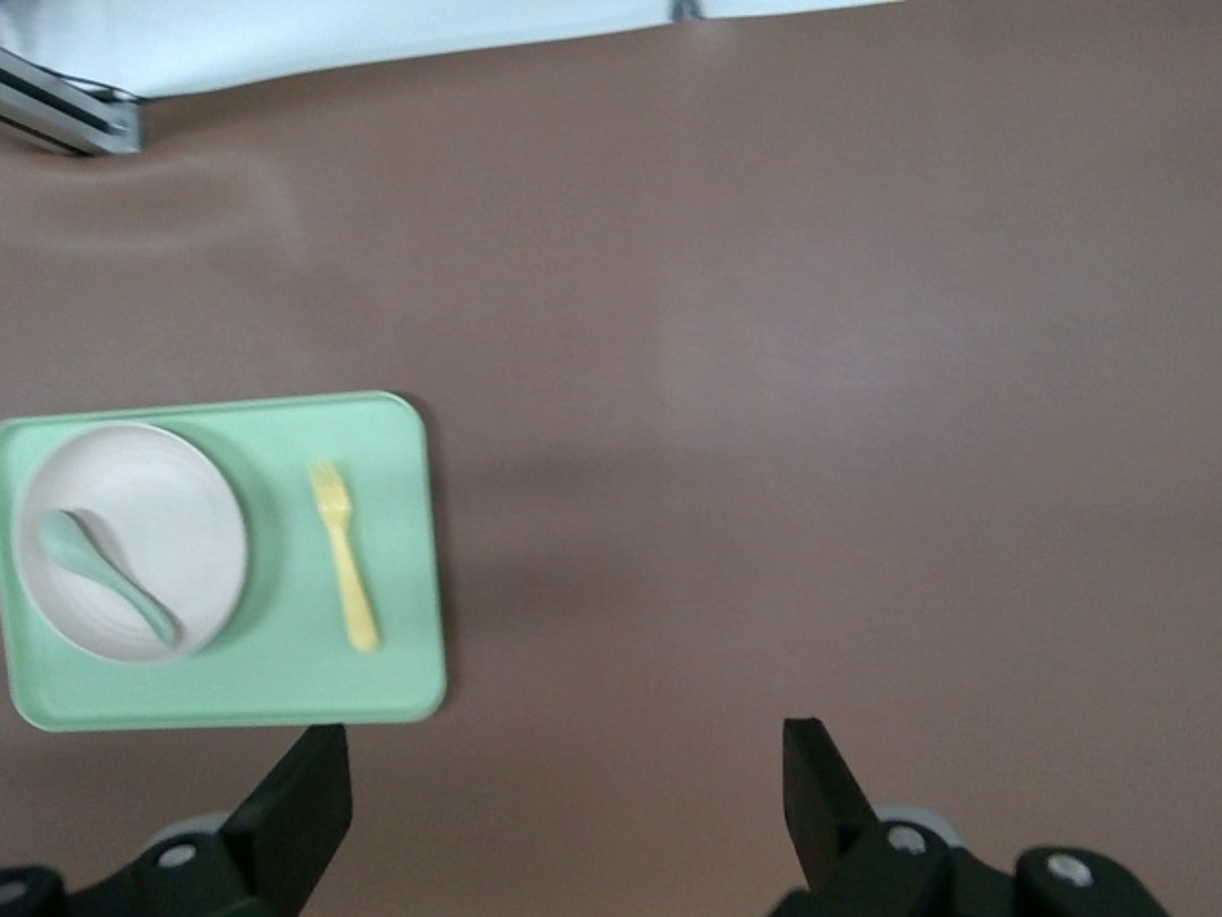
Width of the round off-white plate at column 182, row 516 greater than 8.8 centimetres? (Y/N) Y
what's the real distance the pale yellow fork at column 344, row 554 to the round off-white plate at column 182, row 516 The vector from the pale yellow fork at column 344, row 554 to the round off-white plate at column 182, row 516 has a length of 14.2 centimetres.
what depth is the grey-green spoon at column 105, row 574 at Relative to the camera, the grey-green spoon at column 105, row 574 sits at a depth of 60.1 centimetres.
